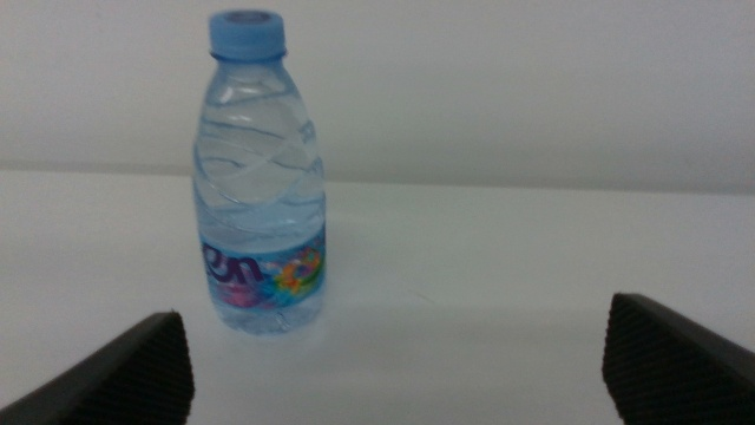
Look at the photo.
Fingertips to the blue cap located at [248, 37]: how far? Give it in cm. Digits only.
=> 15.5
